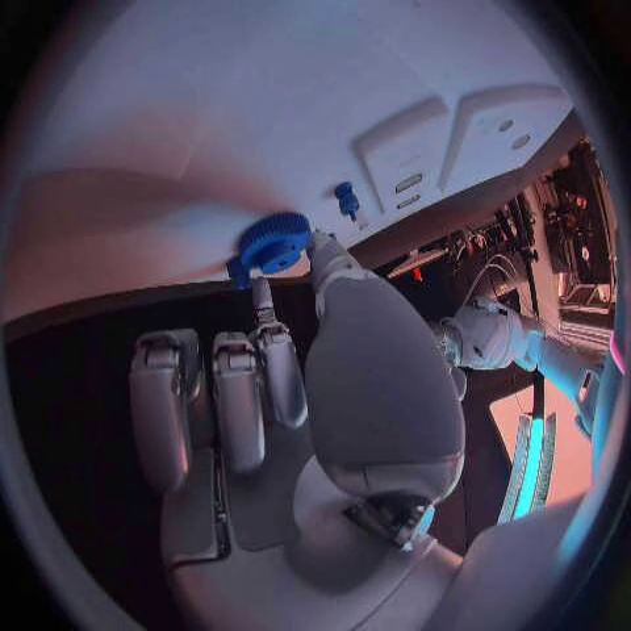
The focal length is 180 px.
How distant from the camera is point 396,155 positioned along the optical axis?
0.078m

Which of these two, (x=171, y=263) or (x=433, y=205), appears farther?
(x=433, y=205)

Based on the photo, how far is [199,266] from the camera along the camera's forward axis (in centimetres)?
12.8

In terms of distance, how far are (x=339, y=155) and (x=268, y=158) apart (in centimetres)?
3.9

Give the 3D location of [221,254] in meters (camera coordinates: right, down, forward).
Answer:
(-0.071, -0.039, 0.128)

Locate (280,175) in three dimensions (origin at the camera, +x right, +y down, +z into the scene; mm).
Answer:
(-16, -58, 81)

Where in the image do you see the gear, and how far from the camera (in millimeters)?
(274, 243), 124 millimeters

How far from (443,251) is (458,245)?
21.8cm

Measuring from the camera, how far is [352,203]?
0.107 metres

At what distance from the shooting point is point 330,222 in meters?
0.156

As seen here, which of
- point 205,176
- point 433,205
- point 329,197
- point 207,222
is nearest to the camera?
point 205,176

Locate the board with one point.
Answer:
(199,118)

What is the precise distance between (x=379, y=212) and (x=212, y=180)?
0.160 metres

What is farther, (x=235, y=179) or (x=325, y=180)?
(x=325, y=180)

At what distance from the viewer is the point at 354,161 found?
0.087 meters

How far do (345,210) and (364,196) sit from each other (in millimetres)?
35

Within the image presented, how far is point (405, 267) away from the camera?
137.8cm

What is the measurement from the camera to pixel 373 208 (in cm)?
15.4

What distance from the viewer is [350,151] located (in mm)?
79
